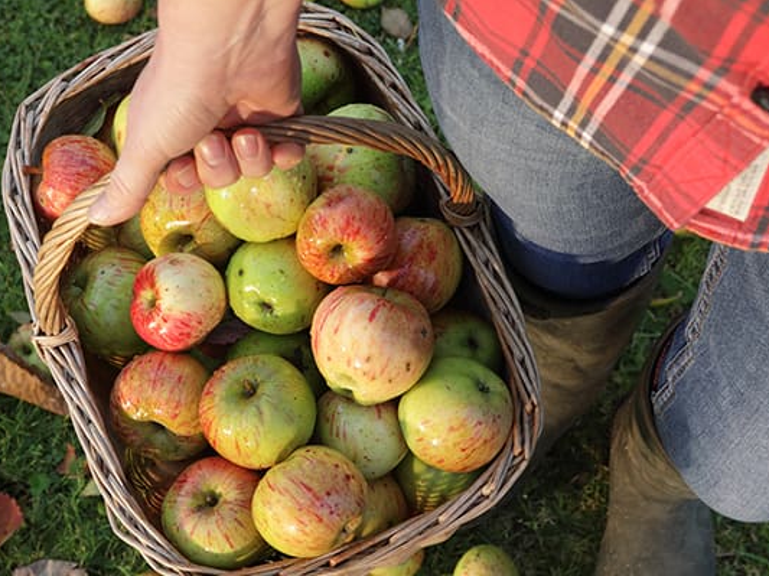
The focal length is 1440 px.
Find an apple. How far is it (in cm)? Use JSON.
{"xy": [371, 342], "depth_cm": 91.5}
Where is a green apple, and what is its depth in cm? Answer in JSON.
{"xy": [456, 415], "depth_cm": 92.3}
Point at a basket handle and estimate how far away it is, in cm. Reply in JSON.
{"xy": [274, 133], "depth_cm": 84.8}
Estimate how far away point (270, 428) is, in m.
0.929
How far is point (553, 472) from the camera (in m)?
1.170
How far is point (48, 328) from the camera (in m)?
0.958
